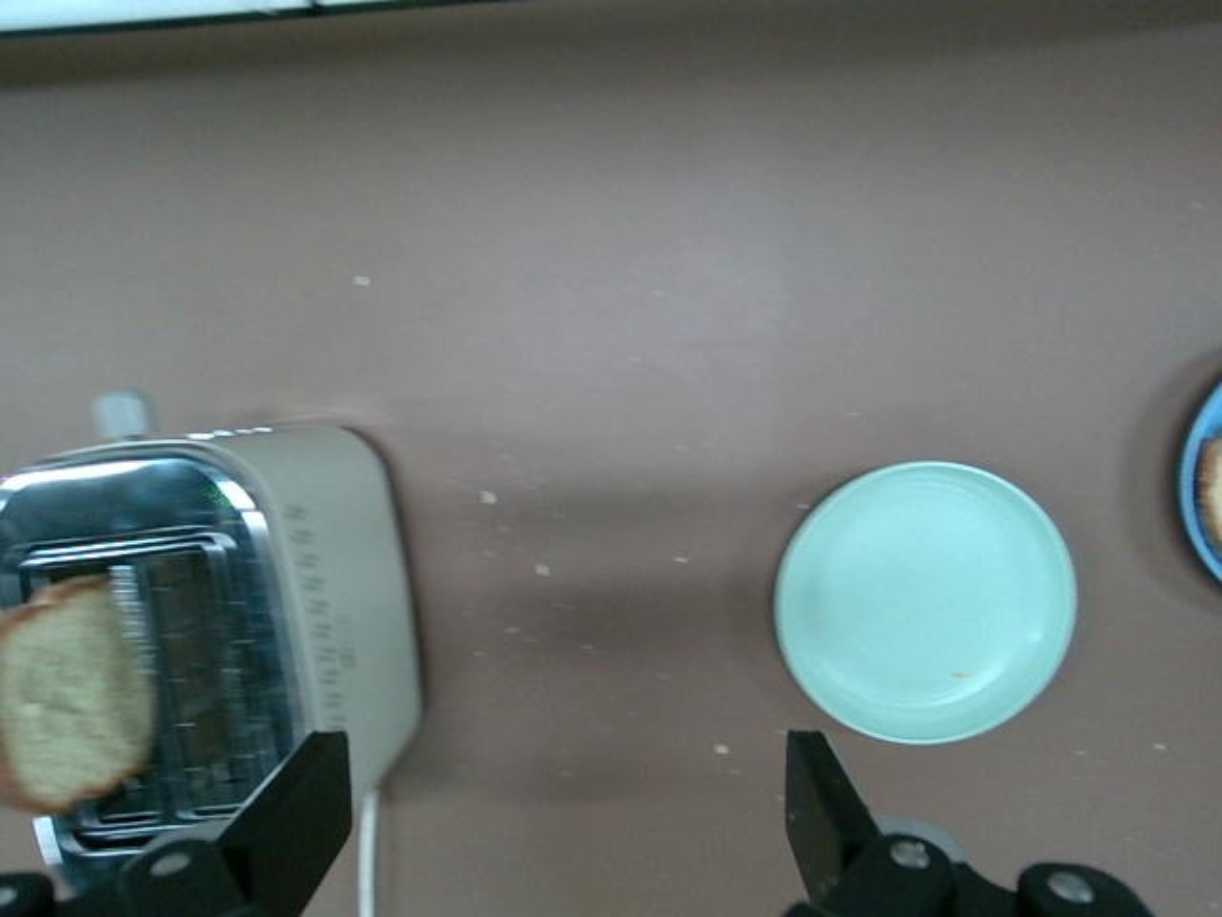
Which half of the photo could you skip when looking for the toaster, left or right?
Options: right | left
right
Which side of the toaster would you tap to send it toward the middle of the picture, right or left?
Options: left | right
left
